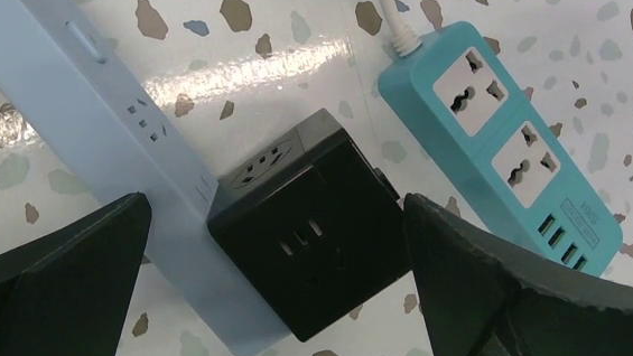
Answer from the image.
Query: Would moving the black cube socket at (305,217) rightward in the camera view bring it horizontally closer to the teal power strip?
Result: Yes.
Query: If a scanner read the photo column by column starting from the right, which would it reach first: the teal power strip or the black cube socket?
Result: The teal power strip.
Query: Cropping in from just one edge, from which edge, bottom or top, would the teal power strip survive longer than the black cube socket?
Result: Bottom.
